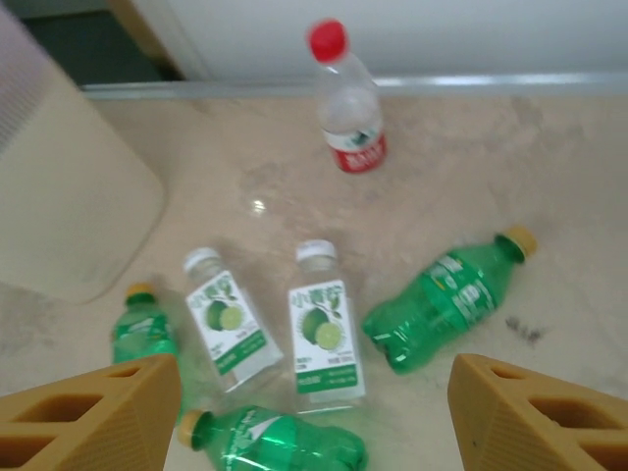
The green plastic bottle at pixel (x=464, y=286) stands 62 mm high.
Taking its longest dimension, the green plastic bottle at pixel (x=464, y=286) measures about 160 mm.
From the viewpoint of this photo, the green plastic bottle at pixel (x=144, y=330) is 380 mm away.
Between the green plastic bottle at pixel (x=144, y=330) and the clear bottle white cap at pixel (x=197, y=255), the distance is 90 mm.
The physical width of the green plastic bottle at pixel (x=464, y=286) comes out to 56 mm.
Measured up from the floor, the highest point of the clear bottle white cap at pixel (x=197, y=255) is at 41 mm.
